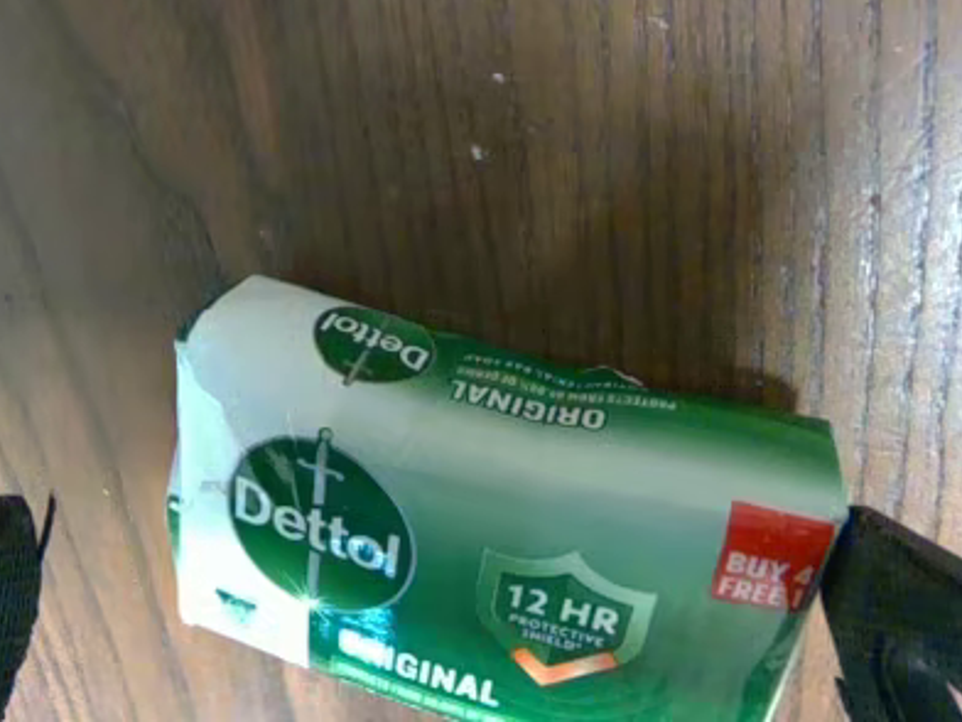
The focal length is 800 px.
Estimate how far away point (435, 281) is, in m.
0.122
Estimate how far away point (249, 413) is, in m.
0.103
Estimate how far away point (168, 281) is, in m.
0.139
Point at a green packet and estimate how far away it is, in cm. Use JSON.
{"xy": [511, 536], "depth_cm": 9.3}
